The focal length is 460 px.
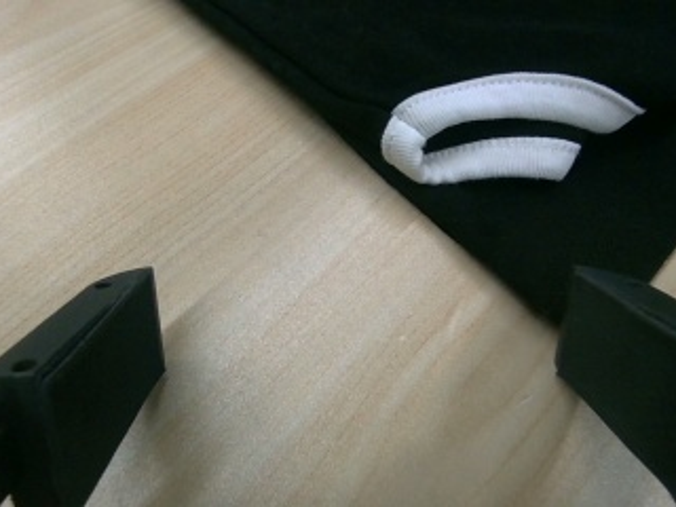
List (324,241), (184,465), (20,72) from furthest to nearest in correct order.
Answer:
(20,72) > (324,241) > (184,465)

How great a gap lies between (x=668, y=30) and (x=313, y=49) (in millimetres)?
113

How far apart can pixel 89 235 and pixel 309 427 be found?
3.00 inches

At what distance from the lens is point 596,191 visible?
0.110m

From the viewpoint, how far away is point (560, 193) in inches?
4.31

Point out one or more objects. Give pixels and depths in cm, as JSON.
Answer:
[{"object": "black cloth", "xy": [531, 117], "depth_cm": 10.3}, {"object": "white strap", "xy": [499, 159], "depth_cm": 10.5}]

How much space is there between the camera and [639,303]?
0.074 m

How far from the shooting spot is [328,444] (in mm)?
98

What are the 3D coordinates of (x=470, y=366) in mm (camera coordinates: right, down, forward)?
(30, 26, 106)

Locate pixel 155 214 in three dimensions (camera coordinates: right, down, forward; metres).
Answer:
(-0.050, -0.011, 0.123)

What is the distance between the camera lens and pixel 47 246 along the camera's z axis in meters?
0.117

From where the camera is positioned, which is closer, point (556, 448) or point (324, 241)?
point (556, 448)

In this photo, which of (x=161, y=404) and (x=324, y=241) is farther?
(x=324, y=241)

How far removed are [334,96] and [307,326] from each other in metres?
0.072

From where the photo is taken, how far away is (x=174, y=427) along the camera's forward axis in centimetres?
9.8

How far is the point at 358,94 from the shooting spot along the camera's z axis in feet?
0.451

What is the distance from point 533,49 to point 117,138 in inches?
4.94

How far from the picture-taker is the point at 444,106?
105mm
